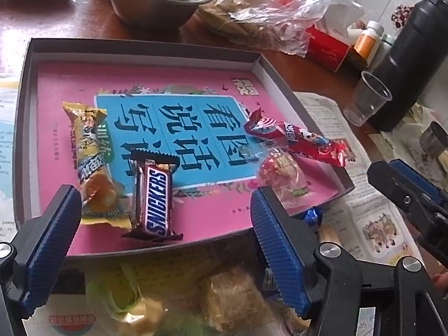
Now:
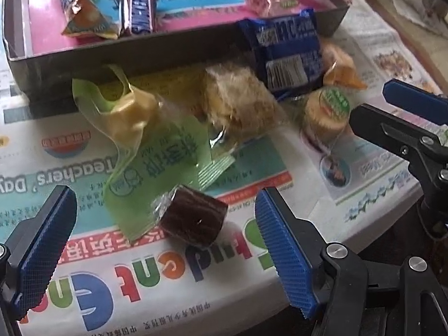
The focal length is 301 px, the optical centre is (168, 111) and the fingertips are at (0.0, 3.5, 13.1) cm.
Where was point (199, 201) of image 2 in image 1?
out of view
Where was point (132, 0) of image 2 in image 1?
[149, 179]
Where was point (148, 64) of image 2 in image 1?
[156, 256]
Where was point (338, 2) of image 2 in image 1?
[345, 181]
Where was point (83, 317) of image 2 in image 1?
out of view
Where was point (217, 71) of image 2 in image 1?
[221, 283]
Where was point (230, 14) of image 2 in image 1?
[241, 193]
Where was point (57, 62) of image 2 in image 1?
[71, 259]
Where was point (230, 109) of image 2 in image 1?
[227, 320]
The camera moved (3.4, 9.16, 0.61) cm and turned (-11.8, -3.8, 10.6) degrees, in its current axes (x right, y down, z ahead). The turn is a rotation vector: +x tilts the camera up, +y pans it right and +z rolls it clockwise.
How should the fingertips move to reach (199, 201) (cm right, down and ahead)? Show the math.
In image 1: out of view, so can't triangulate
Depth: about 13.8 cm
Right of the camera: about 1.4 cm
Down from the camera: about 4.3 cm
From the fingertips = (right, down, depth) - fingertips = (1.4, 4.3, 13.8) - (0.0, 3.5, 13.1) = (1.4, 0.8, 0.7) cm
Would closing now pinch that exact spot? yes
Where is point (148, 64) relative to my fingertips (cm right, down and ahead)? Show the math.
In image 1: (156, 256)
Lens distortion: too large to triangulate
Depth: about 20.3 cm
Right of the camera = (x - centre x) * depth / focal length = (148 - 168) * 20.3 / 301 = -1.3 cm
Down from the camera = (y - centre y) * depth / focal length = (64 - 111) * 20.3 / 301 = -3.2 cm
From the fingertips = (right, down, depth) - fingertips = (-1.3, -3.2, 20.3) - (0.0, 3.5, 13.1) = (-1.3, -6.7, 7.2) cm
Would closing now pinch that exact spot? no
